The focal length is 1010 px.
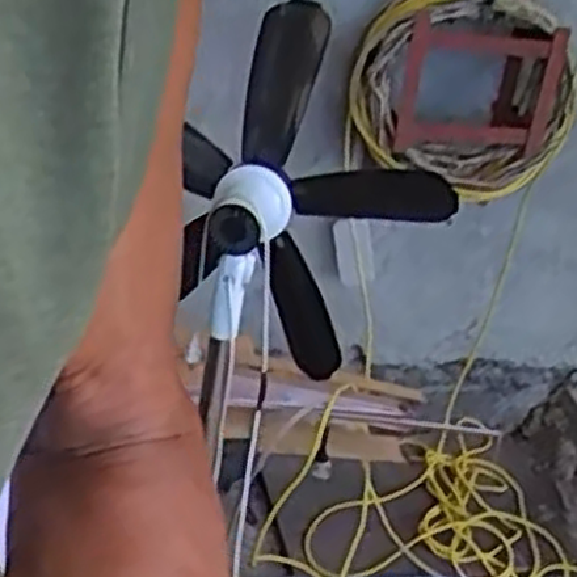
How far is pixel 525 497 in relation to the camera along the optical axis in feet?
5.889

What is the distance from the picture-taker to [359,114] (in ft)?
4.837

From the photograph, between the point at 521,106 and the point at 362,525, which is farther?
the point at 362,525

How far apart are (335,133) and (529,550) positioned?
0.770 meters

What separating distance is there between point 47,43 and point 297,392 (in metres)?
1.169

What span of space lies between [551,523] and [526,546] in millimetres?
128

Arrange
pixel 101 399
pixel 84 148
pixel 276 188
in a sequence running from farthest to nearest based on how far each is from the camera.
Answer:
pixel 276 188
pixel 101 399
pixel 84 148

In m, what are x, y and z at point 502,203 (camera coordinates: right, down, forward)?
(0.344, -0.135, 1.647)

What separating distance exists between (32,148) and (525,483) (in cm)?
176.0

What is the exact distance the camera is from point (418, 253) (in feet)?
5.588

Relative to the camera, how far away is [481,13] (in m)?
1.351

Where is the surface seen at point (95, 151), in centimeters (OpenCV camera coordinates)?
(-4.4, -3.1, 22.8)

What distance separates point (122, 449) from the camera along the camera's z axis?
0.352 meters

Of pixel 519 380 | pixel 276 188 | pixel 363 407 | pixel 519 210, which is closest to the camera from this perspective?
pixel 276 188

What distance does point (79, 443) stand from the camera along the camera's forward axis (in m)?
0.355

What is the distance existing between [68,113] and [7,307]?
4.6cm

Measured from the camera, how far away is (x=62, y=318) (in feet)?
0.790

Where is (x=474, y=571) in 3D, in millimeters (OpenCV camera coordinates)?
(308, 469, 1670)

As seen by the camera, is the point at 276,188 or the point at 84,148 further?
the point at 276,188

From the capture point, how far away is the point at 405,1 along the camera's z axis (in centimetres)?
143.5

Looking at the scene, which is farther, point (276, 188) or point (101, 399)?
point (276, 188)

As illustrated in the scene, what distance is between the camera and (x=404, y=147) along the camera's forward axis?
1.454 metres

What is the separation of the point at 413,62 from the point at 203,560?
3.766 ft
